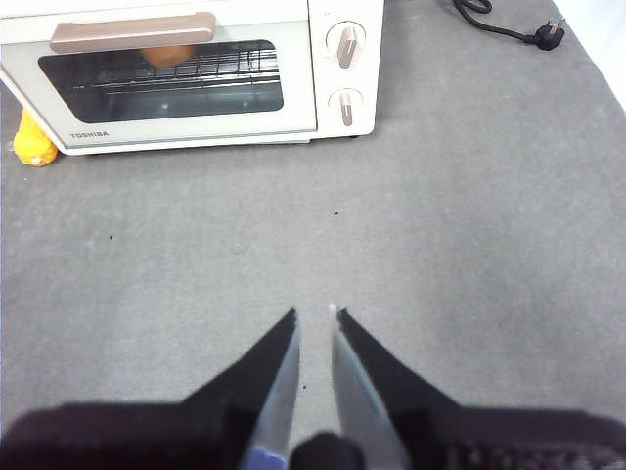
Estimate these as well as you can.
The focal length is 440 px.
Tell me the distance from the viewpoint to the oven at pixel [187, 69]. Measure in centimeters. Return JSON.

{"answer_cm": 42.8}

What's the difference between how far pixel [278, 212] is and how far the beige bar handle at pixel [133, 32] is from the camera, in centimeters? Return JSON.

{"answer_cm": 13.5}

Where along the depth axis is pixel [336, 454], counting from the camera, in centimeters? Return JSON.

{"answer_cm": 9.4}

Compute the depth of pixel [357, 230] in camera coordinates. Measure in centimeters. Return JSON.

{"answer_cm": 48.3}

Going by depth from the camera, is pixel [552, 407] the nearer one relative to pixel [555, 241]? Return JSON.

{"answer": true}

